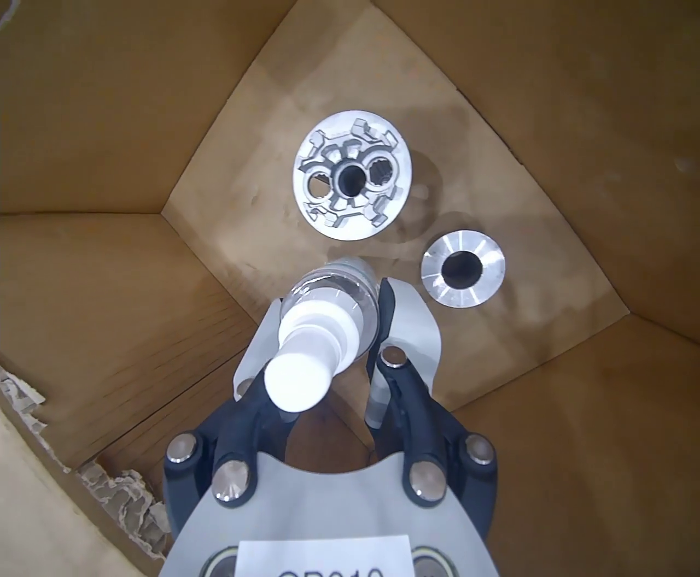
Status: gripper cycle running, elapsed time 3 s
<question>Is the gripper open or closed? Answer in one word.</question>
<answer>Open</answer>
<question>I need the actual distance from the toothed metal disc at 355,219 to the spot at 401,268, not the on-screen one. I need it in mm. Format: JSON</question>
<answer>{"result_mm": 66}</answer>
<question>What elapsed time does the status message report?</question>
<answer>The reported elapsed time is 3 s.</answer>
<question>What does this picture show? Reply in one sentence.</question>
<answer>A robot gripper reaches into a cardboard box, with a white-topped, clear object between its fingers and two round metal parts lying beyond it.</answer>
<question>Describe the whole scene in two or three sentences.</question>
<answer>The view looks down into a brown cardboard box with some torn edges at the lower left. A gripper with grey and dark parts has its fingers on either side of a clear object with a white top. Two round metal parts with holes, one larger with raised features and one a plain ring, rest on the bottom of the box.</answer>
